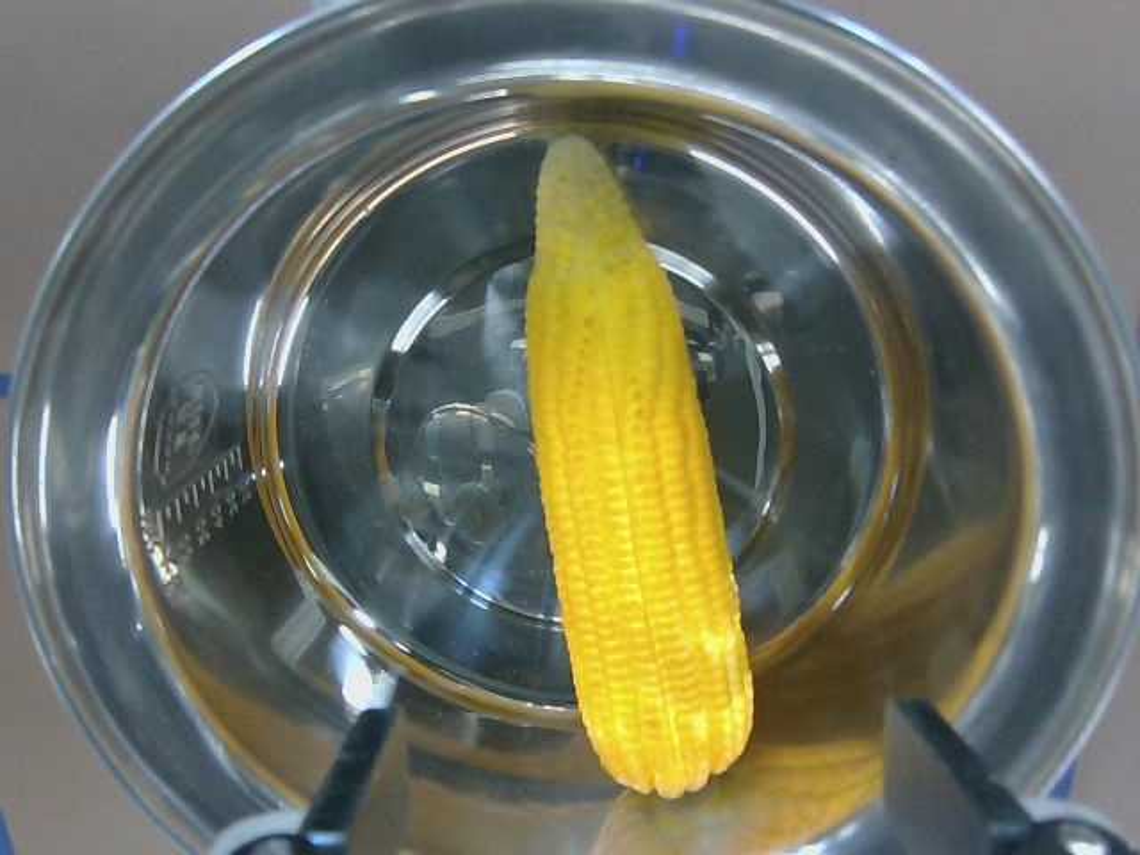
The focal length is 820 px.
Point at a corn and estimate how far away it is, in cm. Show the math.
Position in the image: (635, 521)
Edge pixels: (571, 138), (681, 793)
Apparent size = sqrt((681 - 571)**2 + (793 - 138)**2) = 664 px
True size ~ 17.8 cm
Distance = focal length * true size / apparent size = 820 * 17.8 / 664 = 22.0 cm
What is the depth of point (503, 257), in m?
0.248
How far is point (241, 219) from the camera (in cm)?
16.3
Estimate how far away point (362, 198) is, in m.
0.221
